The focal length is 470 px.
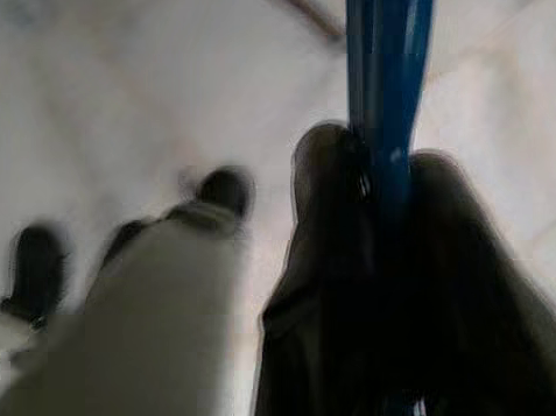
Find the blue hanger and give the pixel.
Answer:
(388,20)

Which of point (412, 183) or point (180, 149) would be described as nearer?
point (412, 183)

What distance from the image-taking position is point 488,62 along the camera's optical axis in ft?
2.051

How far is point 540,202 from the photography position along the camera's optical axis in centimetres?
65.8

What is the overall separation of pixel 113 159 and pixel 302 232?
59.6 centimetres

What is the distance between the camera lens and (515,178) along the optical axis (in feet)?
2.136

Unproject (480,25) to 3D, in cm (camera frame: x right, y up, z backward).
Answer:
(27.8, 25.1, -61.7)

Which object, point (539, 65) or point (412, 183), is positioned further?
point (539, 65)

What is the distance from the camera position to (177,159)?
62.3 cm

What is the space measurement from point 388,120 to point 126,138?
23.32 inches

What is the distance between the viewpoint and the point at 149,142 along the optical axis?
61.8cm

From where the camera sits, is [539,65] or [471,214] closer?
[471,214]

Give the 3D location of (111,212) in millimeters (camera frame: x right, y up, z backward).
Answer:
(-215, -5, -629)

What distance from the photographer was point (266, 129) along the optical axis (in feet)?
2.038

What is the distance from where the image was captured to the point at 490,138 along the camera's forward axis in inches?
25.19

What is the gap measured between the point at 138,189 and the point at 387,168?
1.936ft

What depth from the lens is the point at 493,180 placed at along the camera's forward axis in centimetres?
64.9

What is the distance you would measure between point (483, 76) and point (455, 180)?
0.634m
